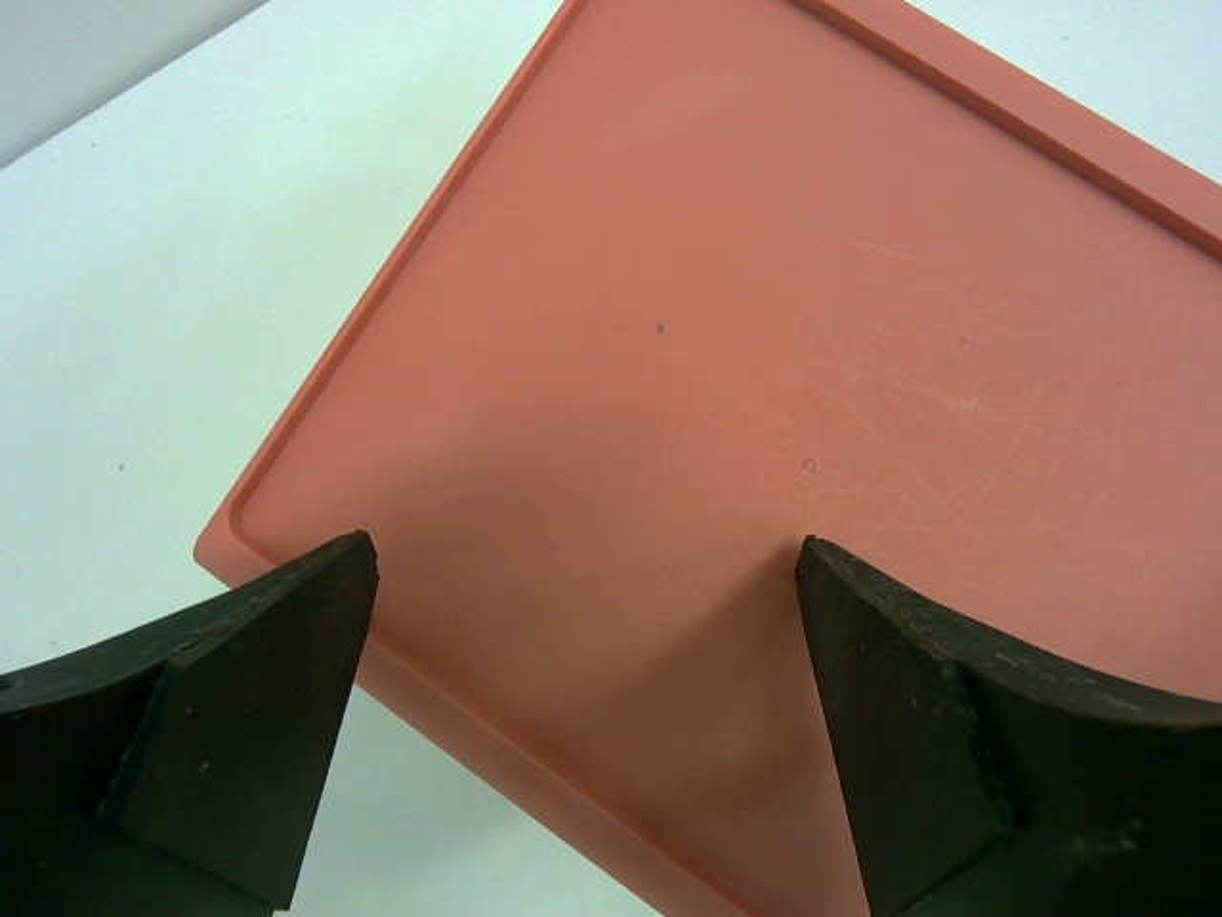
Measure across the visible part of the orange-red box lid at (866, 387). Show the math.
True size ≈ 18.4 cm
Endpoints: (562, 835), (1064, 98)
Apparent size = sqrt((1064 - 562)^2 + (835 - 98)^2) = 892 px
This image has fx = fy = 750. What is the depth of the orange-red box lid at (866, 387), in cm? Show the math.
Distance = focal length * true size / apparent size = 750 * 18.4 / 892 = 15.5 cm
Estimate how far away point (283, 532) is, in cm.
16.2
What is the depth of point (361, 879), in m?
0.30
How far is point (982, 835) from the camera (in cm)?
7.6
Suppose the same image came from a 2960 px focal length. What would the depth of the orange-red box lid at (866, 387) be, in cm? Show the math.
Distance = focal length * true size / apparent size = 2960 * 18.4 / 892 = 61.1 cm
